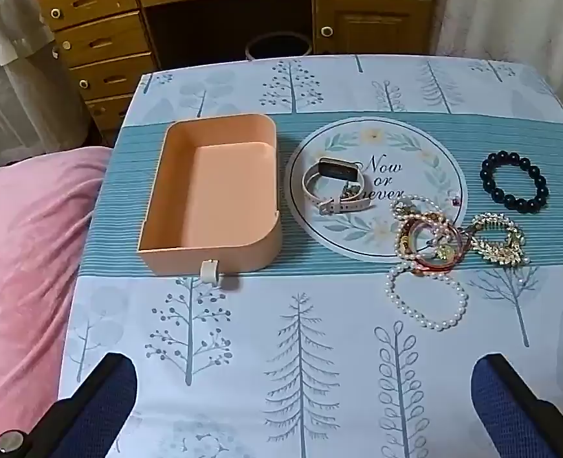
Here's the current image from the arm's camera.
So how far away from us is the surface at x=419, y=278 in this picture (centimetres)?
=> 36.1 cm
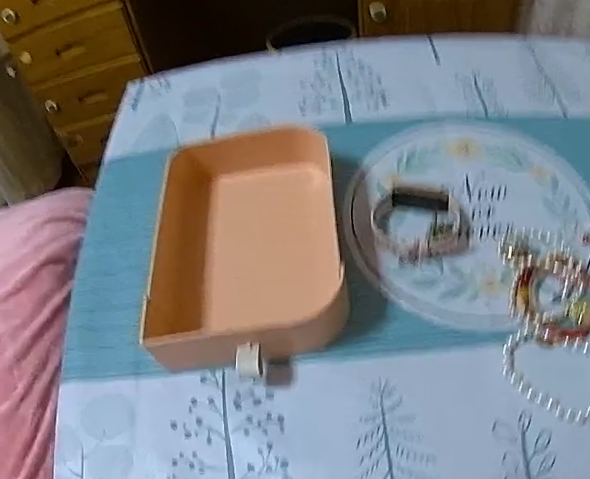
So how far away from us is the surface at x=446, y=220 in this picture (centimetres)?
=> 37.9 cm
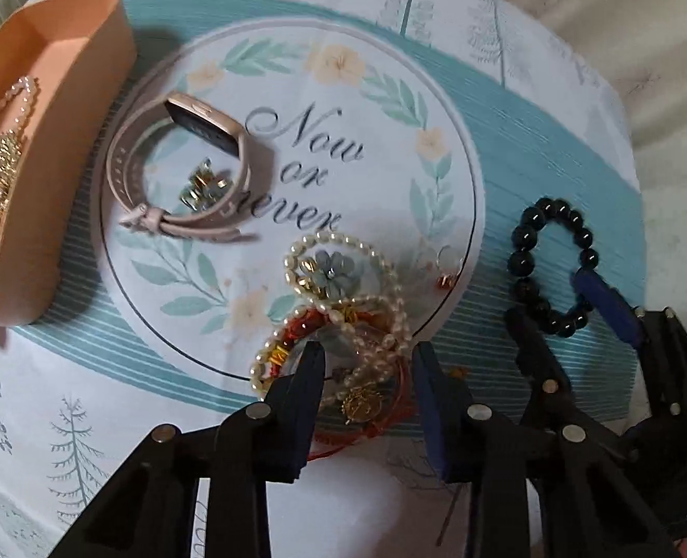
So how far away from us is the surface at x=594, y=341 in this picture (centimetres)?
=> 18.4 cm
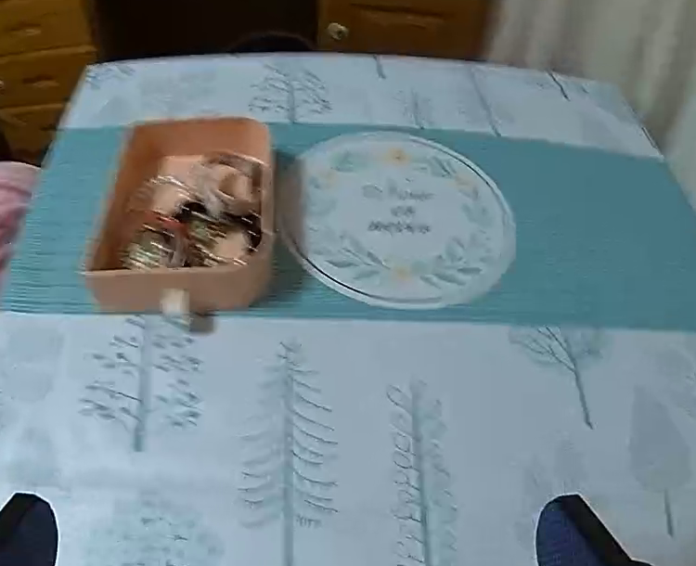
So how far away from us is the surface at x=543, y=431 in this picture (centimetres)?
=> 37.4 cm
